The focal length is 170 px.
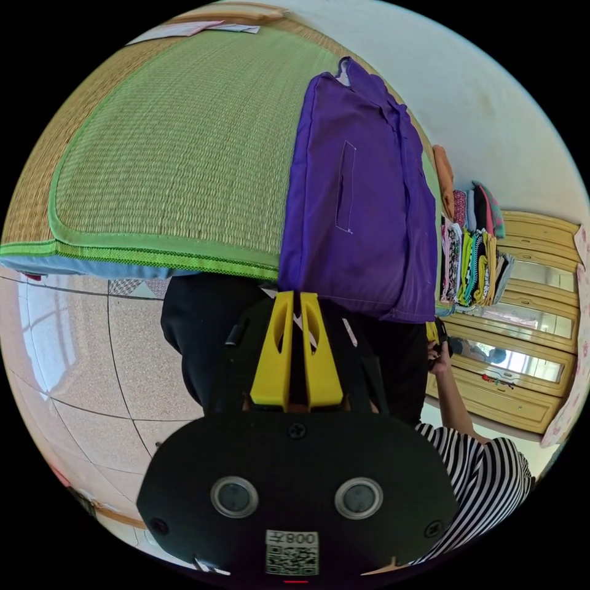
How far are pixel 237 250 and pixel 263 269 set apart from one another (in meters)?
0.039

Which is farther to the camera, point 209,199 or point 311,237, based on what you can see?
point 311,237

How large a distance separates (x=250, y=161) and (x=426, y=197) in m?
0.694

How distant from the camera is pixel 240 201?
0.576 ft

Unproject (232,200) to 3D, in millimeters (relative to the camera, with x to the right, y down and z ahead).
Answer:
(-76, -116, 170)

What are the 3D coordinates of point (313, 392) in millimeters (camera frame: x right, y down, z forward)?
(6, 37, 64)

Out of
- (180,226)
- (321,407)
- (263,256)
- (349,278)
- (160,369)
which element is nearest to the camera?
(321,407)

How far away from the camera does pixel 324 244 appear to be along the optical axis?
0.820ft

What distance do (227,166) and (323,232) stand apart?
0.159 metres

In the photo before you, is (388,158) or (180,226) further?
(388,158)

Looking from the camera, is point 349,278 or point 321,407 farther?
point 349,278

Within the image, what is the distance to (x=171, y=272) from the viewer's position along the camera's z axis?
0.564ft

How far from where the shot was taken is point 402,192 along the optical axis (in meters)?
0.373

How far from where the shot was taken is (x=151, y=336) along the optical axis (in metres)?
0.604

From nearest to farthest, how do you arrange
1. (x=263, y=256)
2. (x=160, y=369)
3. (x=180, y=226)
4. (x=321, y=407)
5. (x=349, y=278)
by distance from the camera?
(x=321, y=407)
(x=180, y=226)
(x=263, y=256)
(x=349, y=278)
(x=160, y=369)

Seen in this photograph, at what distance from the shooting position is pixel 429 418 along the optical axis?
1.304m

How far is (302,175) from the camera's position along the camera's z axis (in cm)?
21.1

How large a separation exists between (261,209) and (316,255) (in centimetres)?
9.8

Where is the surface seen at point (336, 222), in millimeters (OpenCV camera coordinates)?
(61, -126, 259)

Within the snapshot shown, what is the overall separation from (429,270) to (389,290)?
1.017 ft

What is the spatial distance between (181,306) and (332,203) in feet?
0.862

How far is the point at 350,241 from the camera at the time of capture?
0.284m

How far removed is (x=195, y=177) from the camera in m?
0.141
